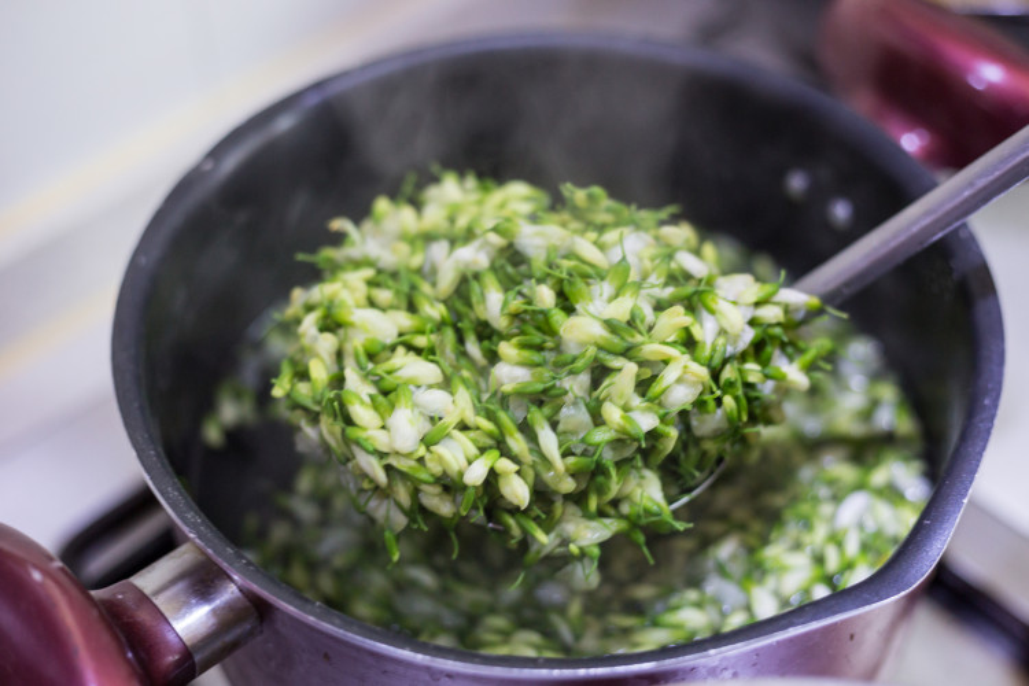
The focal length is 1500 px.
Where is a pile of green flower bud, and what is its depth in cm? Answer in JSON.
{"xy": [535, 361], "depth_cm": 29.1}
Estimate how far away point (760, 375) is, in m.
0.30
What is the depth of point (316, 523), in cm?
36.5
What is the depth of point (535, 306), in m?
0.29
